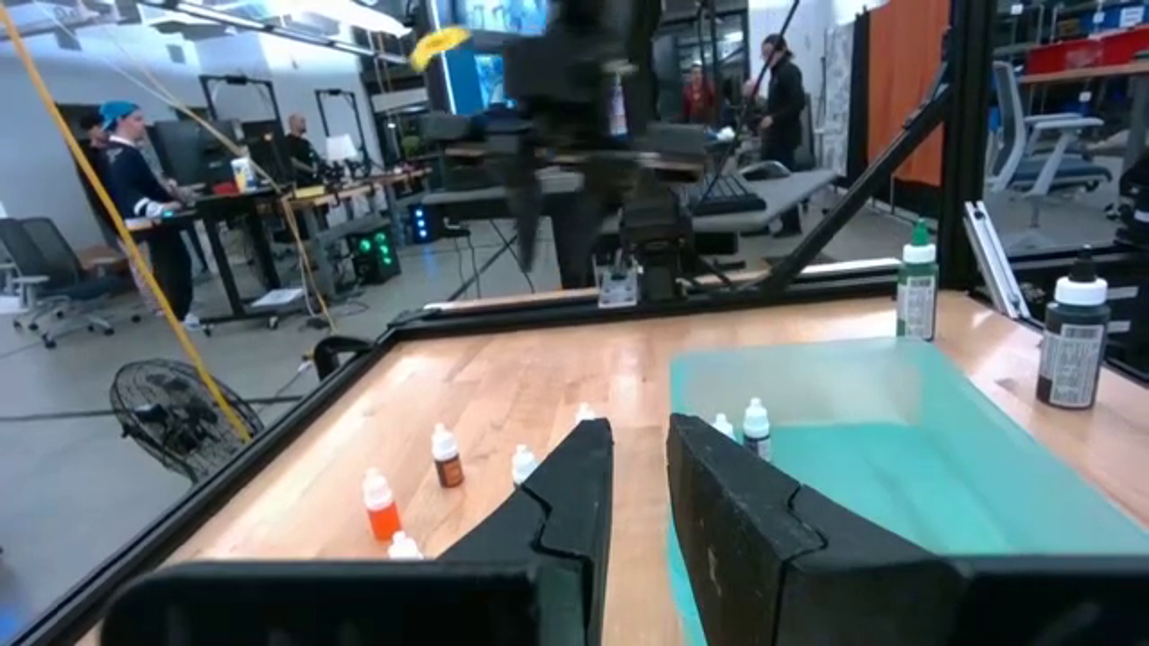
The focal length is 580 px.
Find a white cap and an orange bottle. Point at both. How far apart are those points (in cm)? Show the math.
White cap: at (756, 422), depth ≈ 40.4 cm
Orange bottle: at (377, 490), depth ≈ 38.6 cm
Gap across the image ≈ 26.1 cm
Depth gap = 40.4 - 38.6 = 1.8 cm
Straight-line distance = √(gap across the image² + depth gap²) = √(26.1² + 1.8²) = 26.2 cm
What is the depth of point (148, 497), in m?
2.119
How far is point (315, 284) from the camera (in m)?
4.004
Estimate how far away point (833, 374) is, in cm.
44.1
